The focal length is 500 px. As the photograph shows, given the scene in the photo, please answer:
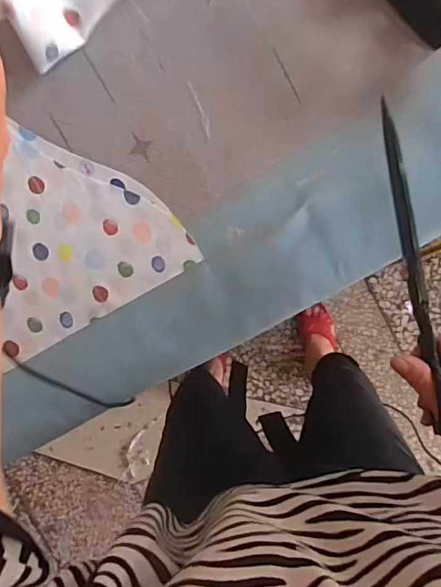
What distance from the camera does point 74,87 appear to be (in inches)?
20.77

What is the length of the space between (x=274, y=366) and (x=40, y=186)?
0.977 meters

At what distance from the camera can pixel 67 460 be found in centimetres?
150.4

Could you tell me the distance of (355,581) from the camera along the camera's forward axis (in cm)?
28.9

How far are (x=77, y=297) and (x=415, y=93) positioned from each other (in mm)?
417

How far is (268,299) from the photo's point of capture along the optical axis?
0.527 meters

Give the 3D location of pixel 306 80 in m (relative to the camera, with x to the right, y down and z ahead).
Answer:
(0.090, -0.222, 0.510)

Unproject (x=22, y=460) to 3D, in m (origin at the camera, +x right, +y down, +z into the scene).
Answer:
(-0.583, 0.493, 1.488)

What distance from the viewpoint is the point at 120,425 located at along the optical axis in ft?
4.776

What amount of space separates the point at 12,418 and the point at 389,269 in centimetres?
108.4

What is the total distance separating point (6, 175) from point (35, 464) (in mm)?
1189

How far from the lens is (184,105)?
0.522 m

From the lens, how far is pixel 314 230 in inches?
20.49

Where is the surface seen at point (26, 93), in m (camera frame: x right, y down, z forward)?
(-0.203, -0.211, 0.530)

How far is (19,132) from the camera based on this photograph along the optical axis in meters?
0.539

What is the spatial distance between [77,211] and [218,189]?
15.7 centimetres

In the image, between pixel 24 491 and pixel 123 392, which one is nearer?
pixel 123 392

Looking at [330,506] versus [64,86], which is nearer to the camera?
[330,506]

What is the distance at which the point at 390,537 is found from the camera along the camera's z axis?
30.5cm

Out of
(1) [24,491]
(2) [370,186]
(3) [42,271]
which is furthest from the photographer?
(1) [24,491]

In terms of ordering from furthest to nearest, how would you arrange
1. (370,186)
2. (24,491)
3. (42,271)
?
(24,491) → (42,271) → (370,186)

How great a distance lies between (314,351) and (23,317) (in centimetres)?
90.6
